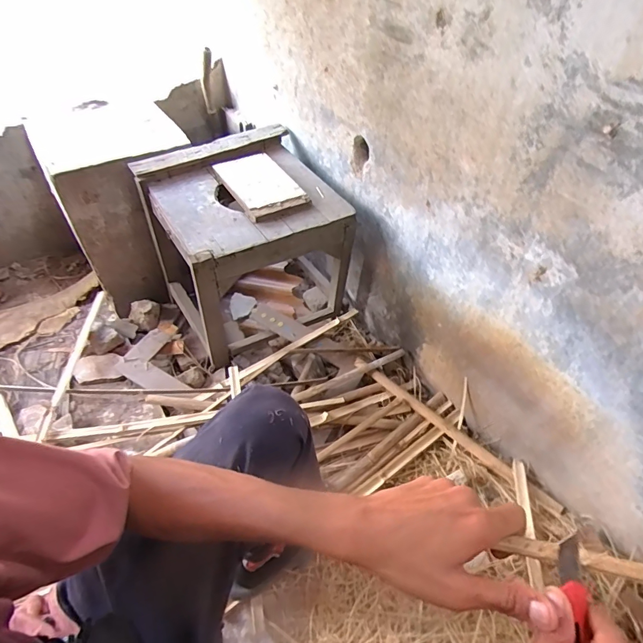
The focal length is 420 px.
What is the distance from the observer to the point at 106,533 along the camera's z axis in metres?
0.377

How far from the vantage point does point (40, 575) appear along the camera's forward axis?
35.0cm

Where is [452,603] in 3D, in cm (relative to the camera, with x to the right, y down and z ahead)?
(9.5, 20.4, 30.2)

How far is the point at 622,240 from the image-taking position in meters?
0.617

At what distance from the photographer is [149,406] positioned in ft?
3.649

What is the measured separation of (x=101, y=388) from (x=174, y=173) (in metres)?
0.605

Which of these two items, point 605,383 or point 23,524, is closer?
point 23,524

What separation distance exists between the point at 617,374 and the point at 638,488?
0.243 metres

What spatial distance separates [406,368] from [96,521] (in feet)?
3.112

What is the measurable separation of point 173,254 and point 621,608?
133.4 centimetres

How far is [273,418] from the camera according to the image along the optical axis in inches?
19.05

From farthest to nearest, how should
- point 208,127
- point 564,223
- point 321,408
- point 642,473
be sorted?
1. point 208,127
2. point 321,408
3. point 642,473
4. point 564,223

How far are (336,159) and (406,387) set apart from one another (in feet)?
2.130

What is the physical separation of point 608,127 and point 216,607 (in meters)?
0.786

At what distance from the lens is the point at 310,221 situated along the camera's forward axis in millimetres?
1010

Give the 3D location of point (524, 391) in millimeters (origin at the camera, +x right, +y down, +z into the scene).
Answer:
(431, 149, 888)

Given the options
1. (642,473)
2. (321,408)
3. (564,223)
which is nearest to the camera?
(564,223)

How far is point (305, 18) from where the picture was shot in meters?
0.996

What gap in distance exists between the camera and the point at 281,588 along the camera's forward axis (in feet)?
2.908

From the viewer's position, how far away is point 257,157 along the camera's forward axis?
1.145m

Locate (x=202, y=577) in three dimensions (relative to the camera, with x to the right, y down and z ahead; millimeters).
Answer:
(-138, 298, 488)

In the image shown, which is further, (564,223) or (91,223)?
(91,223)
